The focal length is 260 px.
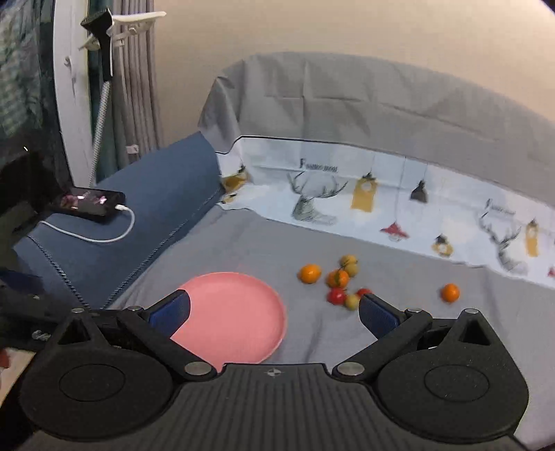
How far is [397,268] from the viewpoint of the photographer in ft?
1.718

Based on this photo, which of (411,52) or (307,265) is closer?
(307,265)

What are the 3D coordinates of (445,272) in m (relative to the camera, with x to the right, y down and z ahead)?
(0.394, 0.090, 0.503)

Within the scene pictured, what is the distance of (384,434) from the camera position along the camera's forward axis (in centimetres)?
3.5

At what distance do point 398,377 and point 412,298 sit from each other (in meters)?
0.479

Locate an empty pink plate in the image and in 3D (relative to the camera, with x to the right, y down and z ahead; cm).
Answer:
(232, 319), at (-7.0, 14.2, 40.8)

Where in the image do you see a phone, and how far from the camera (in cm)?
[88,205], 37.1 cm

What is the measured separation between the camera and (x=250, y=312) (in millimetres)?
421

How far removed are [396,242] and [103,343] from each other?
0.638 meters

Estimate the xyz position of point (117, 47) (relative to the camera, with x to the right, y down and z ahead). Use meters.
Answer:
(-0.519, -0.611, 0.568)

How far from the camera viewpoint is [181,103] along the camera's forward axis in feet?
3.174

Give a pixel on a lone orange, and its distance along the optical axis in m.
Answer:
(450, 292), 0.432 m

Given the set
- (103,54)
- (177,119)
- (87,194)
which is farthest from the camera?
(177,119)

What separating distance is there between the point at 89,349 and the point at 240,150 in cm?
70.8

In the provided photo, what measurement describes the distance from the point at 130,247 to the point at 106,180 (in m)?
0.187

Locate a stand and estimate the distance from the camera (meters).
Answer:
(102,104), 0.632 meters

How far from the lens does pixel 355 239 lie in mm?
607

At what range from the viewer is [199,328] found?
0.388 metres

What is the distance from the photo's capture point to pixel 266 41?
0.708 m

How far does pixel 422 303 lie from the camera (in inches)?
17.34

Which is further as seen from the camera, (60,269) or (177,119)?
(177,119)
